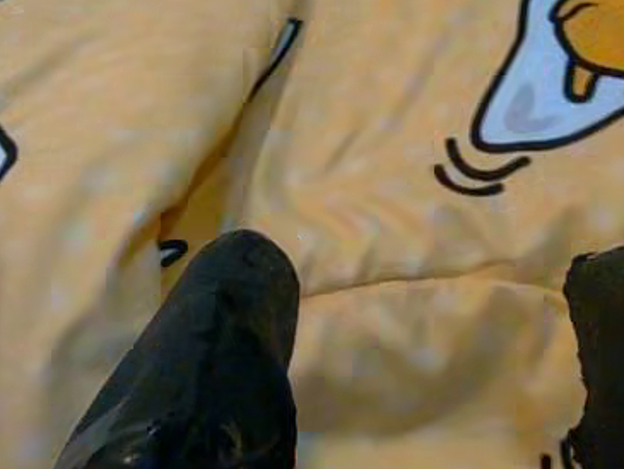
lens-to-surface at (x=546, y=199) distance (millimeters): 300
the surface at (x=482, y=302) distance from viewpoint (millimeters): 293
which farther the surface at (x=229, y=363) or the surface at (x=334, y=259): surface at (x=334, y=259)
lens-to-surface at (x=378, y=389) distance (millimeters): 302
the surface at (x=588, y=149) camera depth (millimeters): 307
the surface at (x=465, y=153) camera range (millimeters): 325
